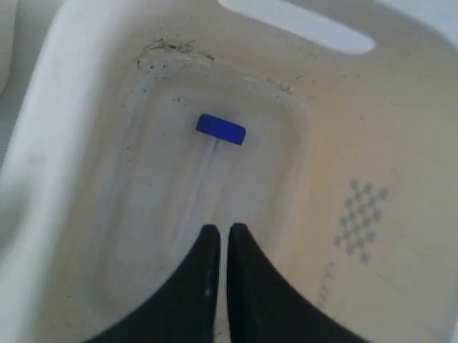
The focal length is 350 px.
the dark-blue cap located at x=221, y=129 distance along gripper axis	14 centimetres
